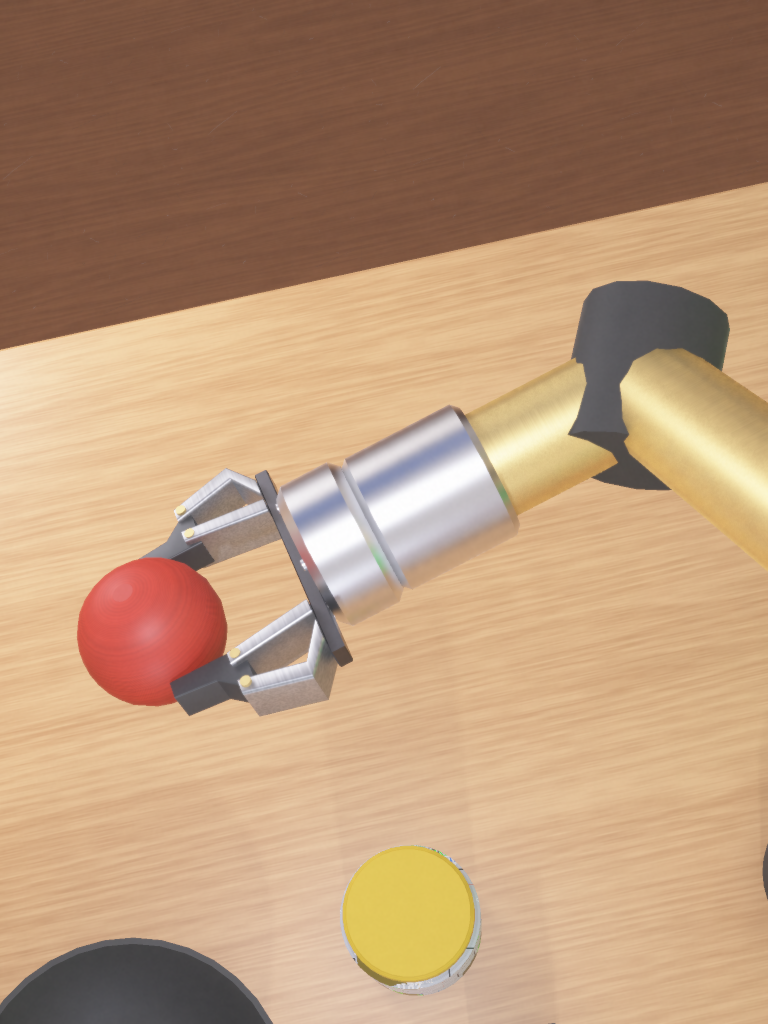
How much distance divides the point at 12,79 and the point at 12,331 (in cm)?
34.4

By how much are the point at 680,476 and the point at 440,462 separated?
0.325 ft

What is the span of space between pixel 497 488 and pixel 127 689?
16.6 cm

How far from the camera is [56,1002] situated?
84.4 cm

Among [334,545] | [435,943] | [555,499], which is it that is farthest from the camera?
[555,499]

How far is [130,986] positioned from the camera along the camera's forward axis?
2.795ft

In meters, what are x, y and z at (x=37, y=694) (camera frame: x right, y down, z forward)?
(-0.188, 0.099, 0.922)

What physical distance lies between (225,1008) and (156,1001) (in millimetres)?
39

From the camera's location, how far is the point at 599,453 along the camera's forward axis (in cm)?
67.6

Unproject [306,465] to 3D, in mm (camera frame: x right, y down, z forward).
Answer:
(-44, -26, 954)

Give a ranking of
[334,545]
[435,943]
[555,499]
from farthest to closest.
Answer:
[555,499] → [435,943] → [334,545]

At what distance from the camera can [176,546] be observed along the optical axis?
0.71 metres

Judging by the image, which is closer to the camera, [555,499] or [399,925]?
[399,925]

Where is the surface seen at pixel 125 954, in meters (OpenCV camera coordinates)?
(-0.127, 0.218, 0.837)

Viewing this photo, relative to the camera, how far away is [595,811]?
0.88 meters

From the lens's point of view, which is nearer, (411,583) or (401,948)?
(411,583)

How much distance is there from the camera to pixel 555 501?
3.079 feet

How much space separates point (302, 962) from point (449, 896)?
125mm

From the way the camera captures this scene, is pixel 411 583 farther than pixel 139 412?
No

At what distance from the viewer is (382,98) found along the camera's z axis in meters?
2.07

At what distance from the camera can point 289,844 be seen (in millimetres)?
888

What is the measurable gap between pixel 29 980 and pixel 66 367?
13.73 inches

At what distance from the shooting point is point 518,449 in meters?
0.67
